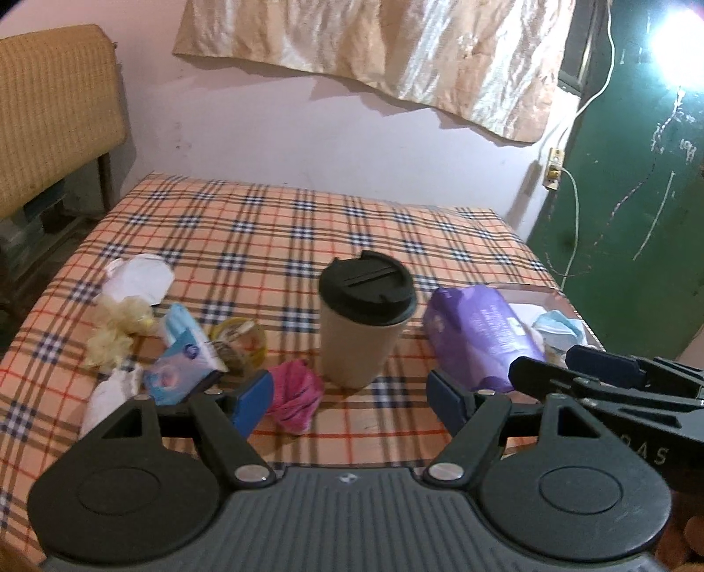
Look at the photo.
> Quick one: depth of the blue-white packet at (185, 357)?
about 25.4 centimetres
> How far is the blue-white packet at (185, 357) to the pink cloth at (293, 394)?
about 10.1 centimetres
> How far apart, point to point, are the purple soft pack at (478, 337) and the white mask at (141, 277)?
about 37.6 centimetres
